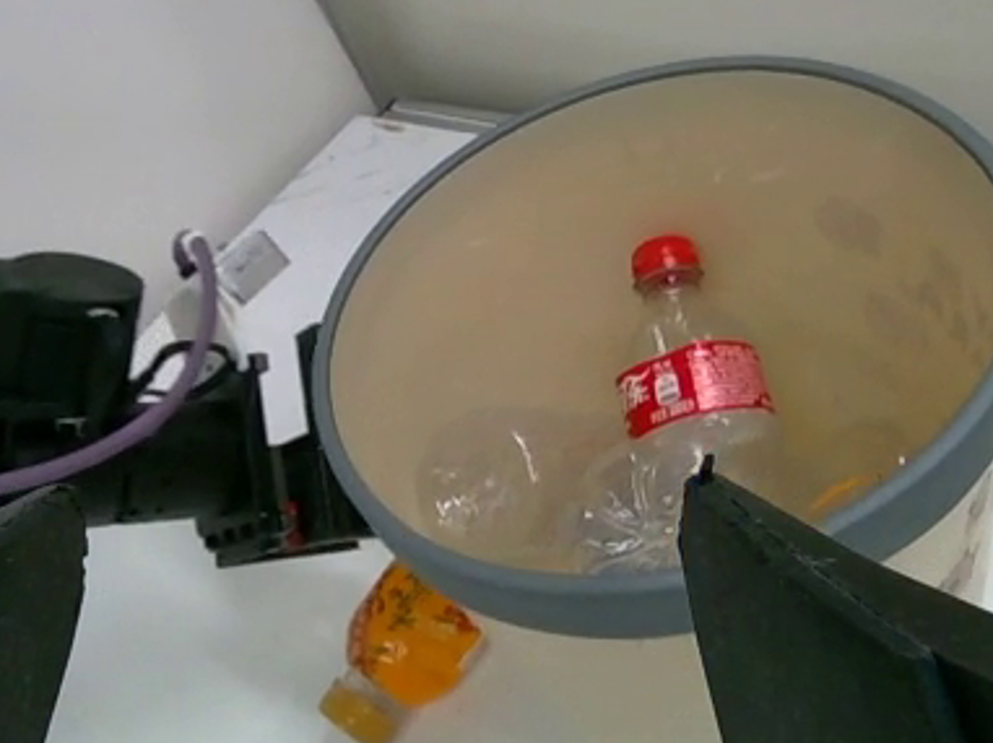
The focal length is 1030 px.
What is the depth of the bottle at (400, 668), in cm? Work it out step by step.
Actual size ≈ 5.7 cm
Endpoints: (349, 629), (438, 697)
Size in the image = √((438 − 349)² + (697 − 629)²) = 112 px
Depth = focal length × actual size / size in the image = 1030 × 5.7 / 112 = 52.4 cm
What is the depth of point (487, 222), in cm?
44.4
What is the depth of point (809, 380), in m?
0.503
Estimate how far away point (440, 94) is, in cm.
98.3
